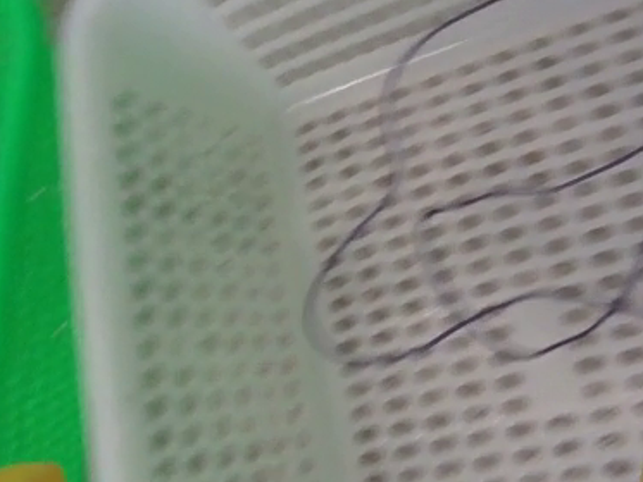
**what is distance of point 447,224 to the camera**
About 0.283 m.

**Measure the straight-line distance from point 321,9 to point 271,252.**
About 0.106 m.

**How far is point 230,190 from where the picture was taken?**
About 0.291 m.

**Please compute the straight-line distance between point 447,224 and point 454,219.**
About 0.004 m.

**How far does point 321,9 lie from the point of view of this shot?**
About 0.275 m.

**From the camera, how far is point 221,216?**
About 0.283 m.

